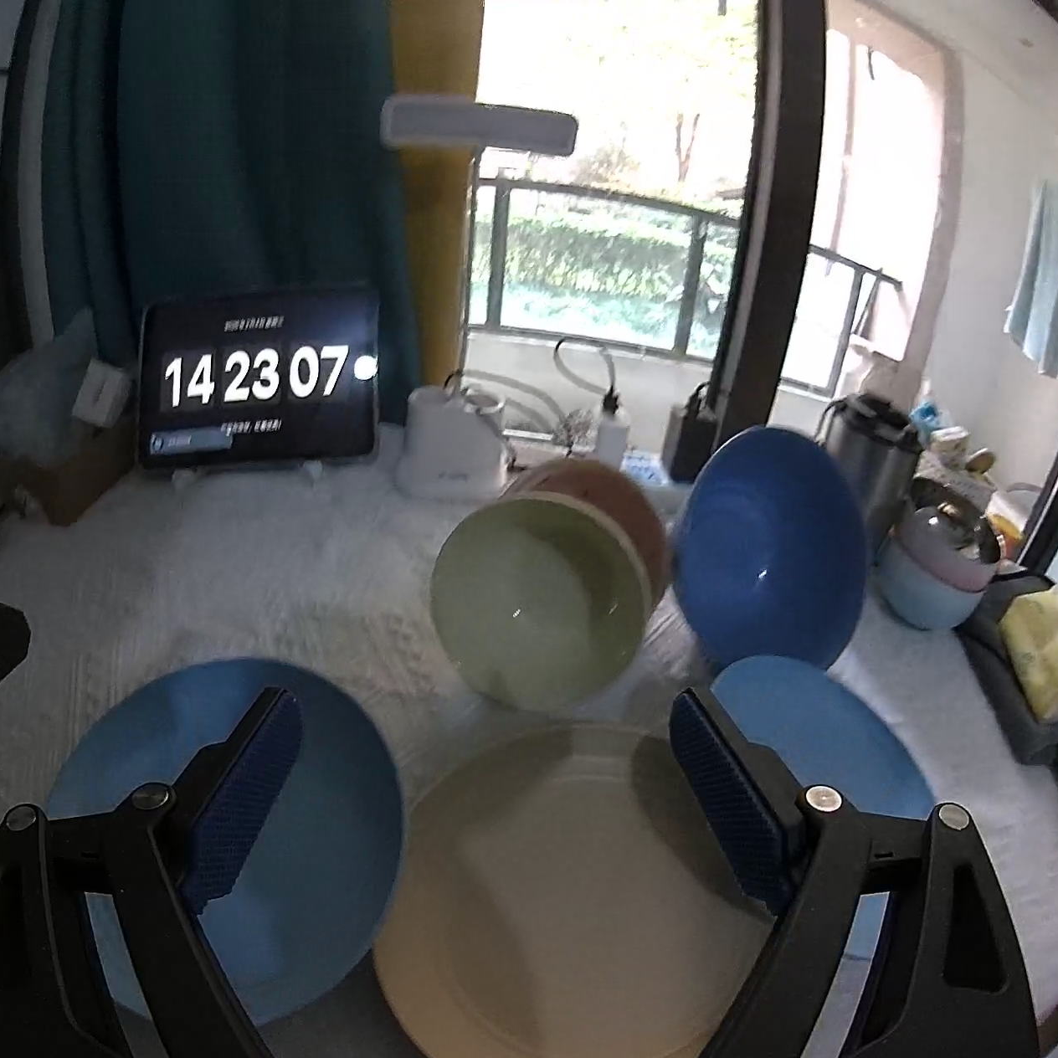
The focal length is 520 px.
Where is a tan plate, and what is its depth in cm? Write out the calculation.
Pixel: (587, 481)
Opposite edges: (545, 462), (671, 563)
Size in pixels = √((671 - 545)² + (563 - 462)²) = 161 px
Physical size ≈ 9.7 cm
Distance = focal length · physical size / size in pixels = 520 · 9.7 / 161 = 31.3 cm
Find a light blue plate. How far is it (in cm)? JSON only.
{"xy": [304, 912], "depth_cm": 17.5}
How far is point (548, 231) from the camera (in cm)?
167.5
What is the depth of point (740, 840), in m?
0.074
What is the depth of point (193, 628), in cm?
30.3
